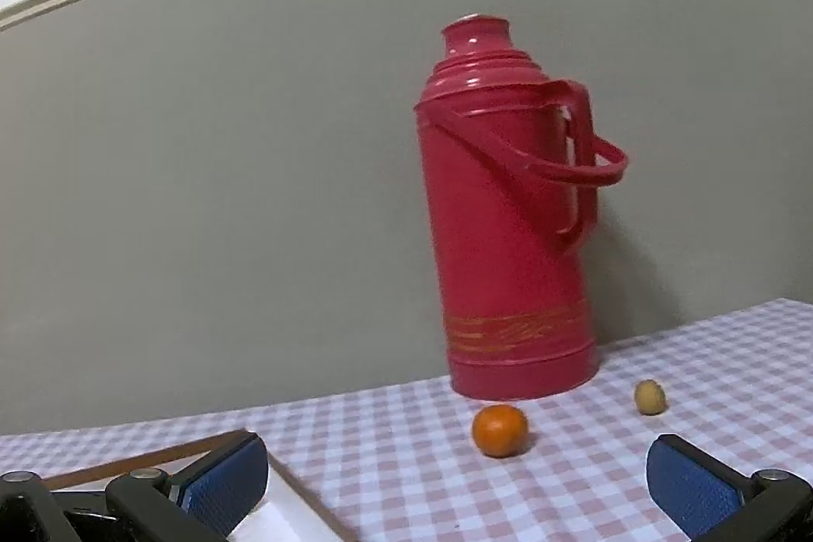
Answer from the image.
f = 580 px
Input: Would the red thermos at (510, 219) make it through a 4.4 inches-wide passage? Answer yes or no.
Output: no
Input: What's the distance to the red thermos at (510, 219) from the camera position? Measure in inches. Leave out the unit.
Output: 20.0
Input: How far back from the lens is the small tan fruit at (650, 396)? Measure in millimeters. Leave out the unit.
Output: 442
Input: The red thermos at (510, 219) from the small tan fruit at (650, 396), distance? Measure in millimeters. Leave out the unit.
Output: 193
